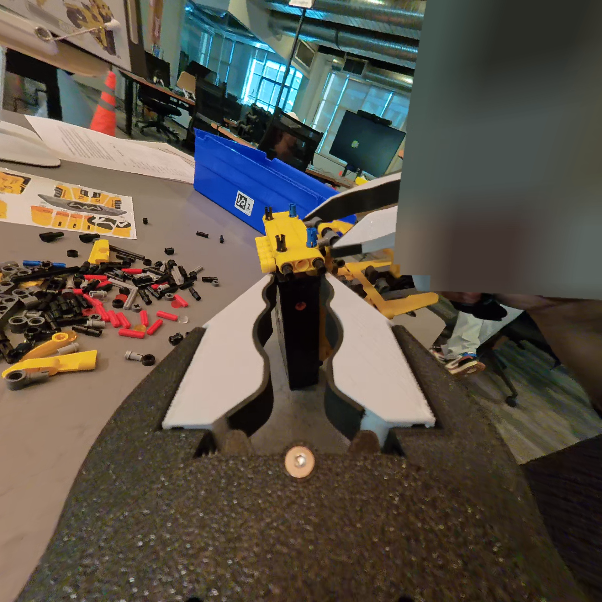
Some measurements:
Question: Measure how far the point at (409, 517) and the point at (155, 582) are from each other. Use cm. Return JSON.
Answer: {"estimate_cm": 4.2}

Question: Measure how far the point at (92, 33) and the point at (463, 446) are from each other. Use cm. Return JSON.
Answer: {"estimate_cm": 51.0}

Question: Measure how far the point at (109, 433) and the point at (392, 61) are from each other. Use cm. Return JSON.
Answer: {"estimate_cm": 663.6}

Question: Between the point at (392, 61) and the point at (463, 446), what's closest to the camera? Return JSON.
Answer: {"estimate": "point at (463, 446)"}

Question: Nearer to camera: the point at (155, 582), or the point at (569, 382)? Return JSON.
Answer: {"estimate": "point at (155, 582)"}

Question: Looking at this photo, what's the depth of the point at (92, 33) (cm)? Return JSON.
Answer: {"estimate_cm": 29.8}

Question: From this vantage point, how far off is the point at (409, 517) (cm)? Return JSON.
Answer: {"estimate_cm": 4.4}

